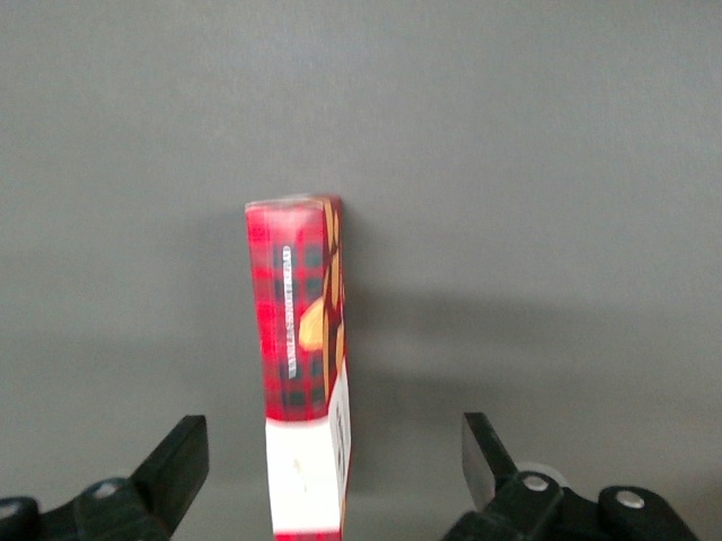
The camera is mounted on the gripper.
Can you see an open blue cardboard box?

No

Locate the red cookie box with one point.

300,337

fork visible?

No

